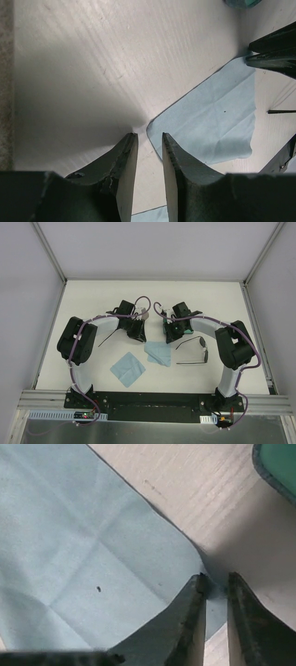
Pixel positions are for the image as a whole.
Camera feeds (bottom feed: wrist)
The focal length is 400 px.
depth difference (the surface at 22,540 farther than the surface at 242,568): 0.05 m
depth difference (the surface at 41,517 farther than the surface at 244,492): 0.05 m
farther item, the surface at 157,560 vs the surface at 54,613: The surface at 54,613
Euclidean distance the surface at 22,540 to the surface at 157,560: 0.07 m
measured depth of the surface at 2,572: 0.21 m
the surface at 41,517 → the surface at 244,492 length: 0.09 m
